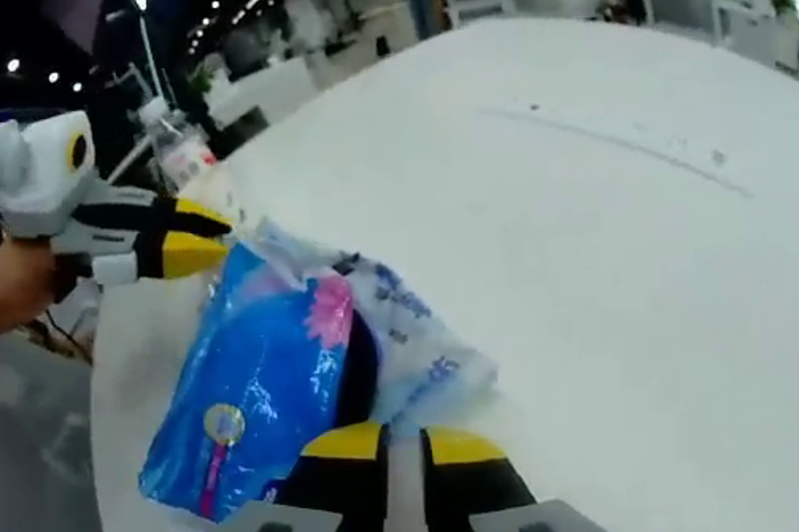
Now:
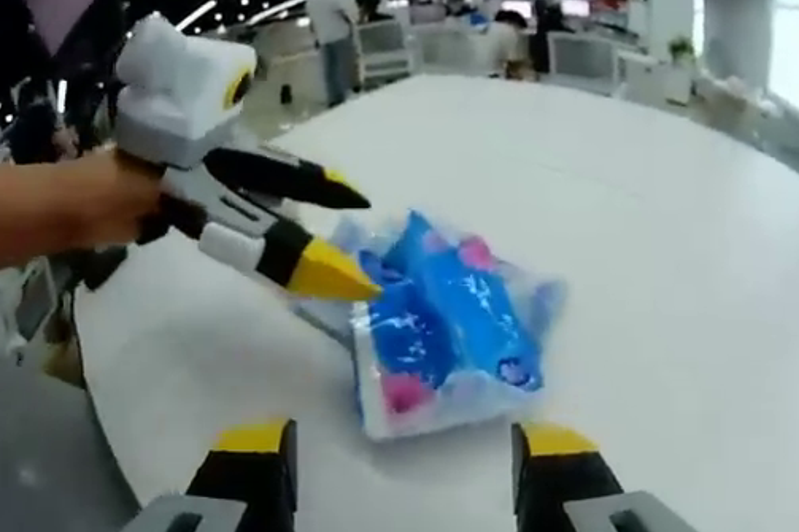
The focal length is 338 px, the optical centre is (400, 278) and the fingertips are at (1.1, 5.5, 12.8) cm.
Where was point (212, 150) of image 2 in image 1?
[75, 208]
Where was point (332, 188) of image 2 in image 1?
[184, 216]
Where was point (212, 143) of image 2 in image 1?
[72, 204]
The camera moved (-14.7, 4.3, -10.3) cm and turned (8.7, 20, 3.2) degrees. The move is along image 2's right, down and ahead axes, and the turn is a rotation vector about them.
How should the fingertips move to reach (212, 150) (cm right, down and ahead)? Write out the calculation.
Match in image 1: (75, 208)
Lens distortion: too large to triangulate
Depth ≈ 17.1 cm
Right of the camera ≈ -11.4 cm
Down from the camera ≈ -7.8 cm
From the fingertips = (right, down, depth) − fingertips = (-11.4, -7.8, 17.1) − (1.1, 5.5, 12.8) = (-12.5, -13.3, 4.3) cm
Is that point where the fingertips would close? no
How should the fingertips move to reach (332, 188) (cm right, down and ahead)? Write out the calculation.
Match in image 1: (184, 216)
Lens distortion: too large to triangulate
Depth ≈ 22.0 cm
Right of the camera ≈ -4.6 cm
Down from the camera ≈ -6.1 cm
From the fingertips = (right, down, depth) − fingertips = (-4.6, -6.1, 22.0) − (1.1, 5.5, 12.8) = (-5.7, -11.6, 9.2) cm
Is that point where the fingertips would close? no
